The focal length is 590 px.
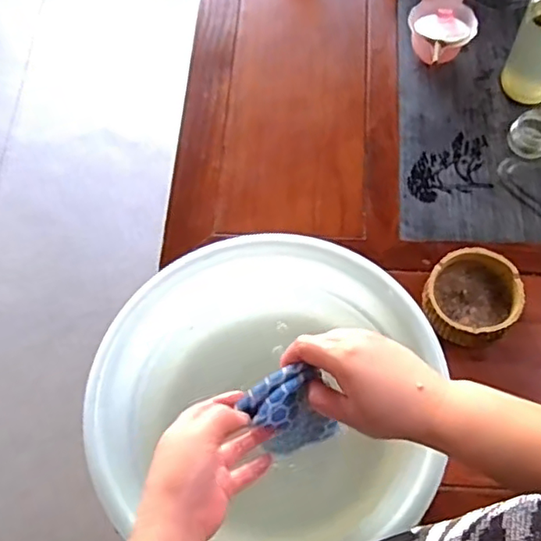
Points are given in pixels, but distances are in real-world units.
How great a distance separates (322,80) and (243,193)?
9.18 inches

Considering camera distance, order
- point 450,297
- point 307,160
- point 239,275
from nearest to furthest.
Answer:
point 239,275 < point 450,297 < point 307,160

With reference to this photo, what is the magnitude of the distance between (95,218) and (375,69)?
1.02 m

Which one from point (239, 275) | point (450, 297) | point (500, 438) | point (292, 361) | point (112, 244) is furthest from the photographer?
point (112, 244)

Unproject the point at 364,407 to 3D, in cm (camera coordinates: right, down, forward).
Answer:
(7.3, 10.6, 44.3)

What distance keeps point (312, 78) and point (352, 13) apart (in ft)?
0.49

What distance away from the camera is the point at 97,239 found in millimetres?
1677

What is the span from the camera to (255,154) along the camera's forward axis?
90.2 centimetres

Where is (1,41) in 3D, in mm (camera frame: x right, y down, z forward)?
(-884, -752, 2043)

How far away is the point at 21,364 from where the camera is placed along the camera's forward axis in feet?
4.97

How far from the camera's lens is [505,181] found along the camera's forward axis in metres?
0.85

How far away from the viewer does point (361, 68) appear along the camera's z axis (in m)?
0.95

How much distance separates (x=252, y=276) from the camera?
690 millimetres

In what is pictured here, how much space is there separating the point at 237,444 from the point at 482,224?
0.51 metres

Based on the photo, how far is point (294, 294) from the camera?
0.69 m

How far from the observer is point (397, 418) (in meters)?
0.43

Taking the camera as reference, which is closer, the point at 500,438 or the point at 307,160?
the point at 500,438

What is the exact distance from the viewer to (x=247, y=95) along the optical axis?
3.101 ft

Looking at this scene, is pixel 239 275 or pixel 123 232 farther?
pixel 123 232

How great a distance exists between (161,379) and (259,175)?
0.35 metres

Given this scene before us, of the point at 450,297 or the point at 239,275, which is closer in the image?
the point at 239,275

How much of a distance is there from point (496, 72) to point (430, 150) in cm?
17.6

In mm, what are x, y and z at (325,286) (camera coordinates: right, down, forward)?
(65, 19, 679)
